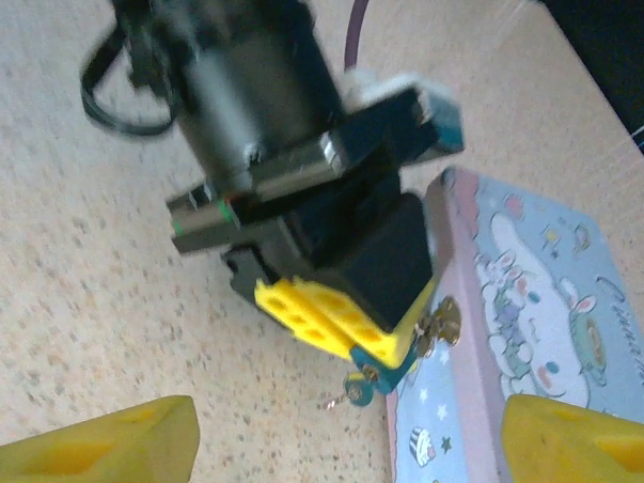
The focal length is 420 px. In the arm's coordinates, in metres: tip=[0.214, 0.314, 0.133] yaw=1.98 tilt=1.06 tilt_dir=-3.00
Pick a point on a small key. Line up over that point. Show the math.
Small key: at (355, 392)
Where the gripper would land: (232, 465)
Gap right in the picture ~ 0.035 m
Gap up in the picture ~ 0.023 m
Picture right, in the arm's axes = (cos(yaw), sin(yaw)) = (cos(1.98), sin(1.98)) = (-0.398, 0.917)
Picture up, in the arm's axes = (-sin(yaw), cos(yaw)) = (-0.917, -0.398)
Move = gap right * picture right + gap up * picture up = 0.035 * (-0.398, 0.917) + 0.023 * (-0.917, -0.398) = (-0.035, 0.023) m
Target = tip + move = (0.214, 0.314) + (-0.035, 0.023) = (0.179, 0.337) m
Length of the move = sqrt((-0.035)**2 + 0.023**2) = 0.042 m
Already lined up (within 0.02 m)? 0.042 >= 0.02, so no
